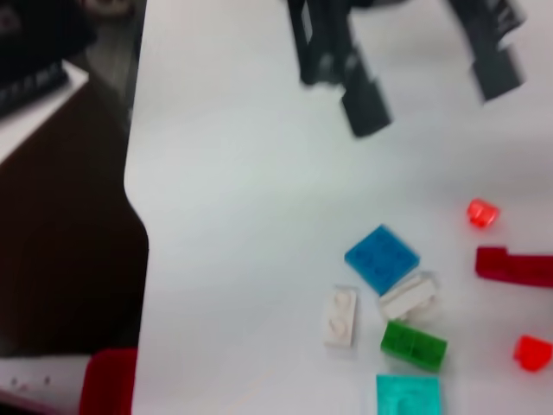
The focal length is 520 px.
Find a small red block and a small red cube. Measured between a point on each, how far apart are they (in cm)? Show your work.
Small red block: at (532, 352), depth ~ 26.8 cm
Small red cube: at (482, 212), depth ~ 31.1 cm
Difference in the image plane ~ 7.1 cm
Depth difference = 31.1 - 26.8 = 4.3 cm
Distance = sqrt(difference in the image plane**2 + depth difference**2) = sqrt(7.1**2 + 4.3**2) = 8.3 cm
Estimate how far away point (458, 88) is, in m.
0.374
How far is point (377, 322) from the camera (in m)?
0.300
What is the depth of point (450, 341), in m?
0.289
